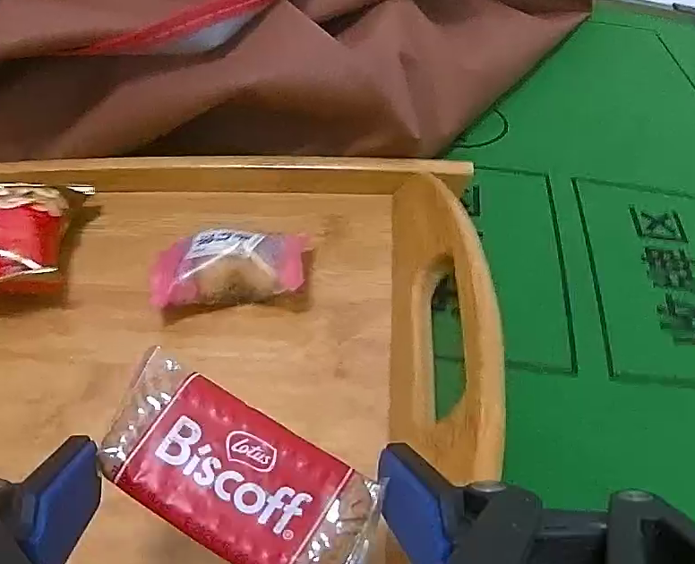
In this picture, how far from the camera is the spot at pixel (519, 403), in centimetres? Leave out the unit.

25.8

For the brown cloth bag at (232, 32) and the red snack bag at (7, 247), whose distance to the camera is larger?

brown cloth bag

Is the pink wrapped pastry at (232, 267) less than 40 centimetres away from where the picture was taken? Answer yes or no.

yes

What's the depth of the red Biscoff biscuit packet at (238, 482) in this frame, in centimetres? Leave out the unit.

13.3

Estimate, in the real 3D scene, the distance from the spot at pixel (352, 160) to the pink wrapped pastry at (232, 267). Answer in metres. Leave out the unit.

0.102

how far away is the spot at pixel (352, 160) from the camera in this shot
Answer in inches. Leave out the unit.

13.4

